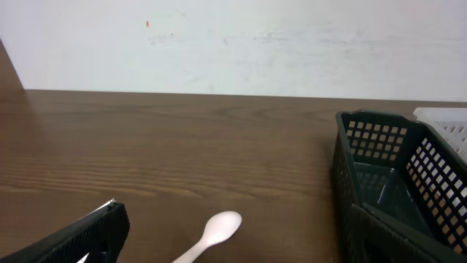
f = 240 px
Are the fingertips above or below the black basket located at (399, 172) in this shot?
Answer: Below.
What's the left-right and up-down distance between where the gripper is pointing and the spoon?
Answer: 0.014m left / 0.146m down.
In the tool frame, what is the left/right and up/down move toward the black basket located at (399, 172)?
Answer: 0.247m right / 0.138m down.
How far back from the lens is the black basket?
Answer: About 0.353m.
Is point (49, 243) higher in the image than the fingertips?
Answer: No.
